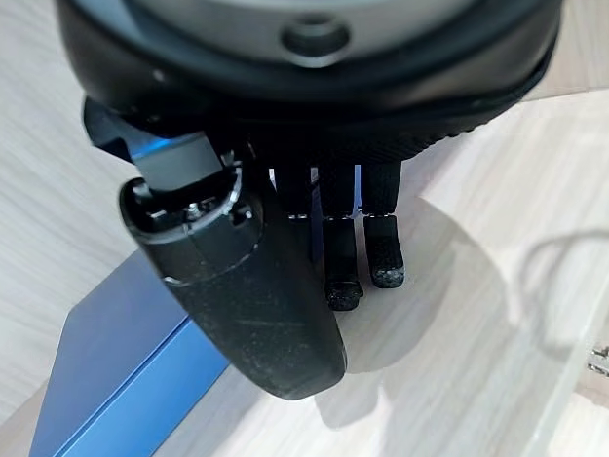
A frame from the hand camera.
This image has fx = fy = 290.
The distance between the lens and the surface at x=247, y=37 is 1.8 in.
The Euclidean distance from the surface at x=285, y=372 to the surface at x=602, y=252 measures 5.0 in.
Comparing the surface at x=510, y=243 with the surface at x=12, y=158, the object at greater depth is the surface at x=12, y=158.
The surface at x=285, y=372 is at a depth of 3.1 in.
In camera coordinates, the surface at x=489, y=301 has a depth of 4.6 in.
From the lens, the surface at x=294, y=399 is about 3.4 in away.
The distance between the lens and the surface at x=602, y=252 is 4.5 in.
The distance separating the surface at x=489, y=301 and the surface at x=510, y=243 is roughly 1.3 in.
